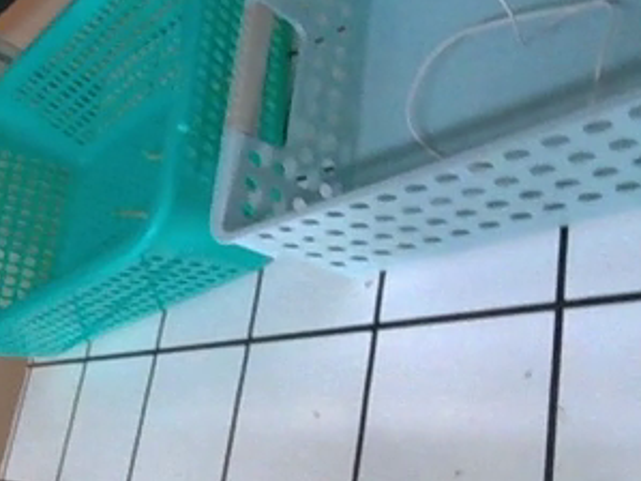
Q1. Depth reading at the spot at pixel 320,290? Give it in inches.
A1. 18.4 in

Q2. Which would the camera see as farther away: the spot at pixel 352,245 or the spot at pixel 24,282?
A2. The spot at pixel 24,282

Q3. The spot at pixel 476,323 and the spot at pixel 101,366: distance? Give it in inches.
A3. 13.1 in

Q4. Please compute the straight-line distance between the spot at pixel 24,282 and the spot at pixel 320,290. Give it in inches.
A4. 13.4 in

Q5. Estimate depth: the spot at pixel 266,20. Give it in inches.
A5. 18.0 in

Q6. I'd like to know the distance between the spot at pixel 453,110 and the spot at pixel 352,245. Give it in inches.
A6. 3.6 in

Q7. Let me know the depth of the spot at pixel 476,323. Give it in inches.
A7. 15.0 in

